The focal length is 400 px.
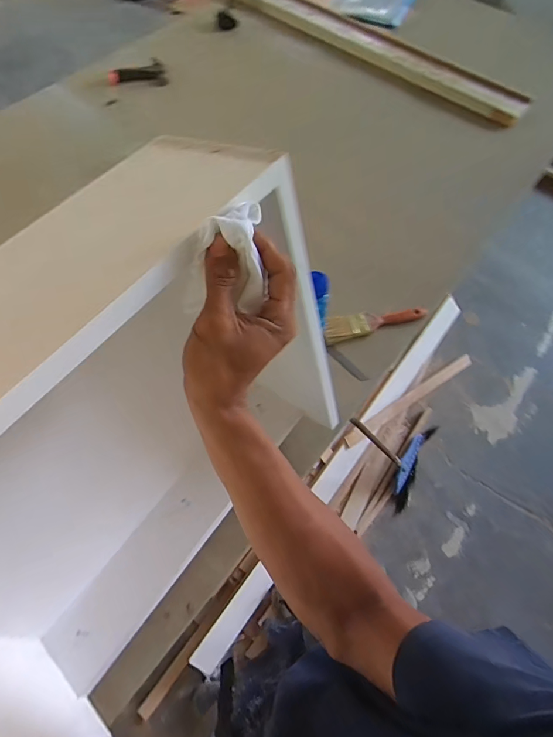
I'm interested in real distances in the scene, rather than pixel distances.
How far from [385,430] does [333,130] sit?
1.032 metres

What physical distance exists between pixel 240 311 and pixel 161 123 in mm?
1133

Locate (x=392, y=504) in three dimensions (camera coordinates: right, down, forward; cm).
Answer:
(39.6, 46.2, 136.3)

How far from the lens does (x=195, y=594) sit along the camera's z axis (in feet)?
1.953

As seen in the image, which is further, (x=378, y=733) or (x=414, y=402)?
(x=414, y=402)

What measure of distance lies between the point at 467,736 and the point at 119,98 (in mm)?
1397

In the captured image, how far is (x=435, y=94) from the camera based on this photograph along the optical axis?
1.203 metres

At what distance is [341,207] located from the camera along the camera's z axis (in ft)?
4.449

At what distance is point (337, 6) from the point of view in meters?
1.297

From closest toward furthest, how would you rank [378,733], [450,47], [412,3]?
1. [378,733]
2. [450,47]
3. [412,3]

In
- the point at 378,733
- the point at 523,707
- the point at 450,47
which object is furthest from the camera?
the point at 450,47

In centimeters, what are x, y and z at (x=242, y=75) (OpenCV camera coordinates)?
(-11.3, -98.3, 134.4)

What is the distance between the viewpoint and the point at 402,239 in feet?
3.918

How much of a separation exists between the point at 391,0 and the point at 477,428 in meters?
1.437

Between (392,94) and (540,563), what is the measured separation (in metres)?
1.512

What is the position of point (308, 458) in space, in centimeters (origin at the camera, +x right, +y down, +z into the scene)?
(5.5, 15.6, 69.2)

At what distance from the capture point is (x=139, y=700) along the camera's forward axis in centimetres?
111.3

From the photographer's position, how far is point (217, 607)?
120.5 cm

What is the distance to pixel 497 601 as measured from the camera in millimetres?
1212

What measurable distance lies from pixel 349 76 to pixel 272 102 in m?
0.271

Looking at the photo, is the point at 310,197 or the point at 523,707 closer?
the point at 523,707

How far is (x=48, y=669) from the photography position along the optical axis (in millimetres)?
524

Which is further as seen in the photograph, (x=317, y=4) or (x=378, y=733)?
(x=317, y=4)
